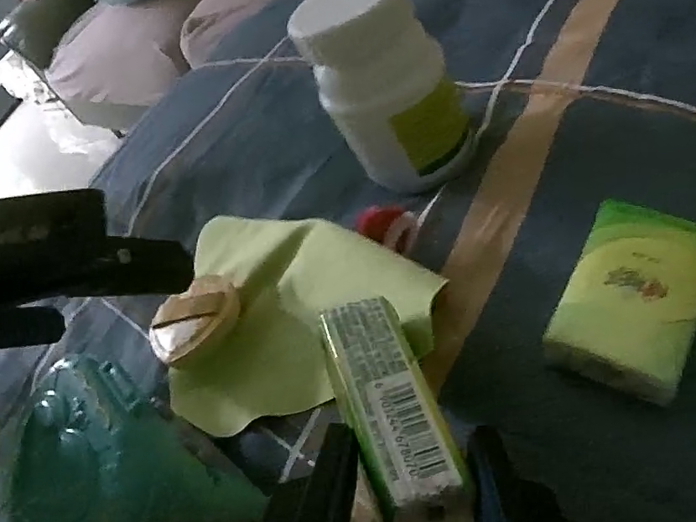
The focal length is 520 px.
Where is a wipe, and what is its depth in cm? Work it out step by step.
Pixel: (292, 270)
Endpoints: (290, 413), (330, 222)
Size in the image = sqrt((330 - 290)**2 + (413 - 222)**2) = 195 px
True size ~ 8.2 cm
Distance = focal length * true size / size in the image = 520 * 8.2 / 195 = 21.9 cm
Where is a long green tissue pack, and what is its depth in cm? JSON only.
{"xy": [627, 315], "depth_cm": 15.6}
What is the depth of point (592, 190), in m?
0.21
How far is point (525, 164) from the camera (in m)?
0.23
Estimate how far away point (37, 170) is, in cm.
228.4
